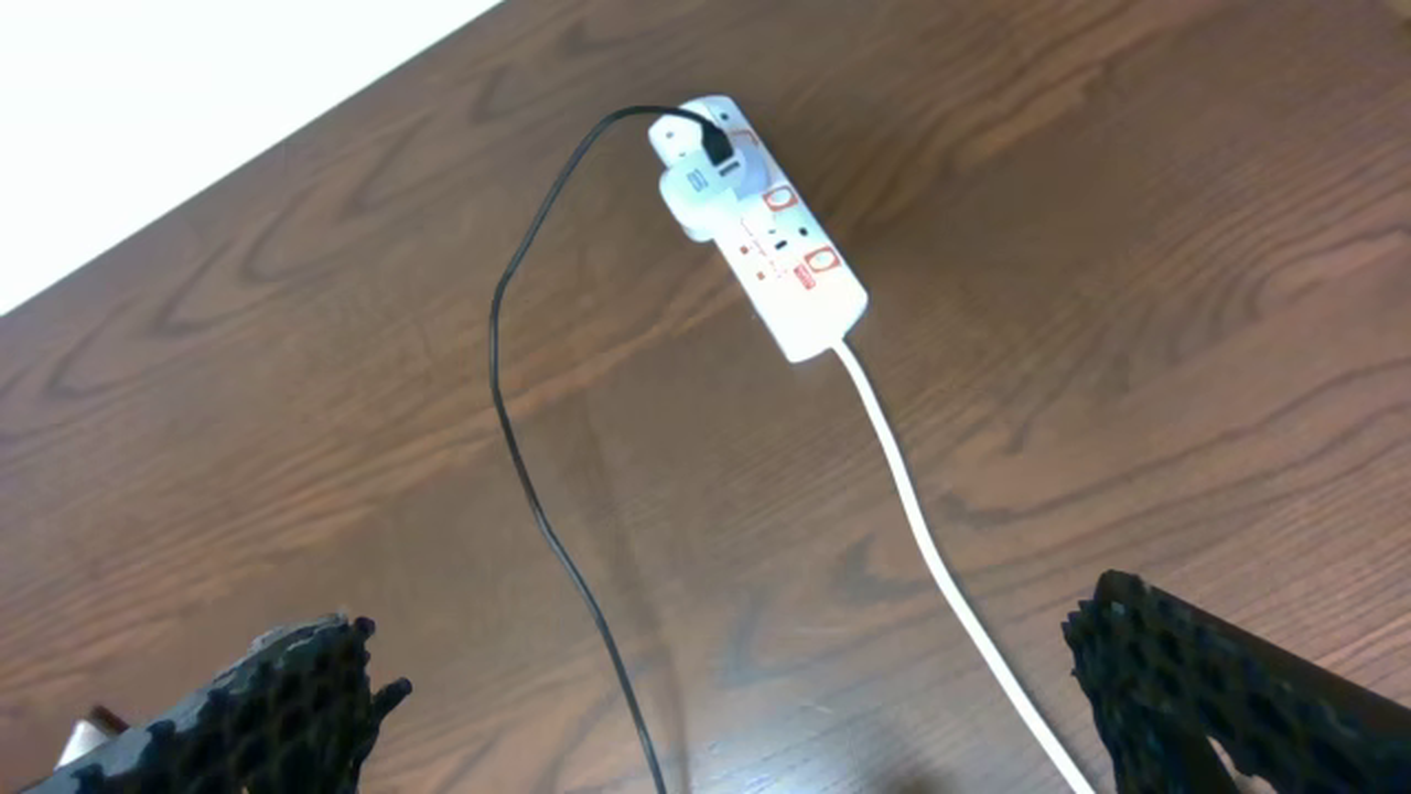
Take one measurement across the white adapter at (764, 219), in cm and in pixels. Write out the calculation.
Physical span ≈ 6.5 cm
Opposite edges: (722, 250), (800, 195)
Span in pixels = √((800 - 722)² + (250 - 195)²) = 95 px
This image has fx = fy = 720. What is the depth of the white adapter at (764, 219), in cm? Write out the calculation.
Distance = focal length · physical span / span in pixels = 720 · 6.5 / 95 = 49.3 cm
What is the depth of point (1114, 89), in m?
0.481
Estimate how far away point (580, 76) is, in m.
0.576
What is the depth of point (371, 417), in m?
0.541
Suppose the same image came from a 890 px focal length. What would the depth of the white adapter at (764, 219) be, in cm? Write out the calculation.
Distance = focal length · physical span / span in pixels = 890 · 6.5 / 95 = 60.9 cm
